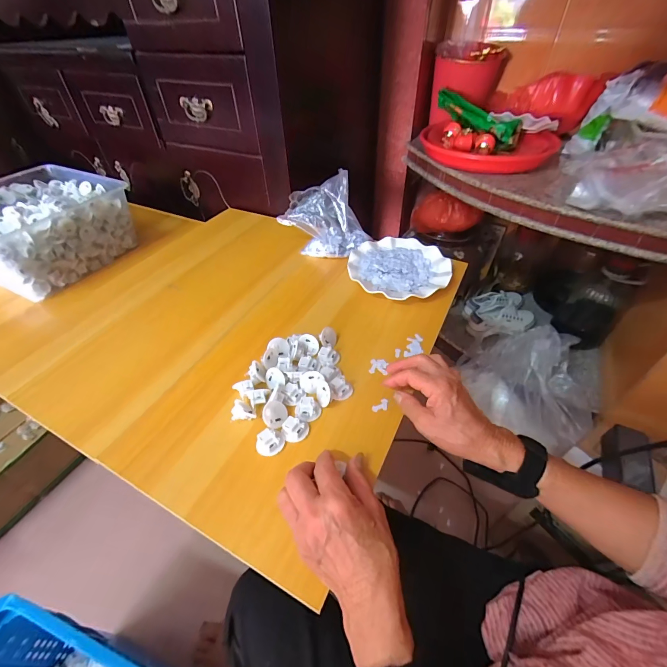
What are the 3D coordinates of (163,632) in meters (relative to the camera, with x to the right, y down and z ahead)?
(-0.352, 0.618, 0.692)

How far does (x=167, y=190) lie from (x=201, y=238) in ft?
1.66

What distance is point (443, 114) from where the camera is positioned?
104.5 cm

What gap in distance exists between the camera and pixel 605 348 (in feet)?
3.40

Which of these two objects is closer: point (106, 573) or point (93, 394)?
point (93, 394)

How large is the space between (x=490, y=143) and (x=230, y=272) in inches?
28.95

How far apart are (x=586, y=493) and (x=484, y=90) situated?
45.45 inches

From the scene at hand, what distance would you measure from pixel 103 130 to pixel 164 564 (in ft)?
3.85

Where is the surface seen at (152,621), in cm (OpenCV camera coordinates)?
(-38.1, 60.8, 70.6)

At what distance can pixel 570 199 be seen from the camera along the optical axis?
2.407 ft

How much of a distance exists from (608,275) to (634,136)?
1.244ft

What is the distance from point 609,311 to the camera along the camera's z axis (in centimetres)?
100.1

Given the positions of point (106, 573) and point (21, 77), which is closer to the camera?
point (106, 573)

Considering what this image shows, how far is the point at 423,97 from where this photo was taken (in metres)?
1.02

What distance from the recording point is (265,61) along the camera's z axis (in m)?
0.62

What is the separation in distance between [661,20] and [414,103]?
65.1 cm

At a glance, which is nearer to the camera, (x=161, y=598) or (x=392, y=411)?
(x=392, y=411)

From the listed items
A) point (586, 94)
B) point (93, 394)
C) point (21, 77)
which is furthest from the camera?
point (21, 77)

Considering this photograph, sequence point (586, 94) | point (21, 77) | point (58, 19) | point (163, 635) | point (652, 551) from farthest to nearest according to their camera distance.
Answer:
point (21, 77), point (586, 94), point (58, 19), point (163, 635), point (652, 551)

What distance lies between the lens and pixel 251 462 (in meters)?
0.38

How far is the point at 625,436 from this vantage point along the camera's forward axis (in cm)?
63.1

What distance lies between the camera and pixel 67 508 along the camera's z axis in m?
0.86

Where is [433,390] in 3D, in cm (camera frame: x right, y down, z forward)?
(10.9, 6.2, 36.4)
